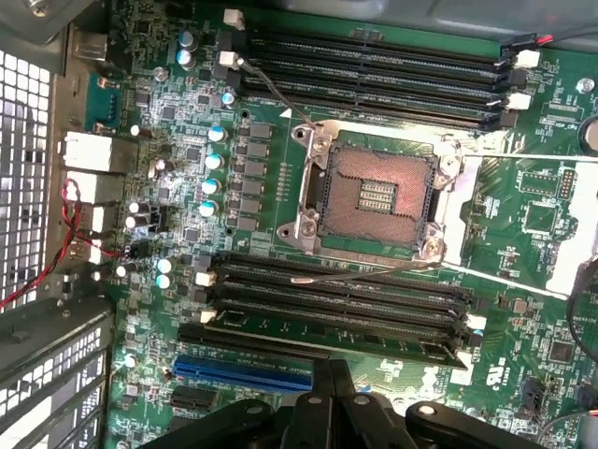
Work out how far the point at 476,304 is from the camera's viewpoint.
19.4 cm
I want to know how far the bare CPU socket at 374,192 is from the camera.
20.8 cm
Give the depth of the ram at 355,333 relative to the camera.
20.9 cm
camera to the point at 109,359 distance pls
22.8 cm
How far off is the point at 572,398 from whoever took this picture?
21.6 cm
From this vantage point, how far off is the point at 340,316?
21.5 cm
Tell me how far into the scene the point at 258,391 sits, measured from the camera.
22.6 cm
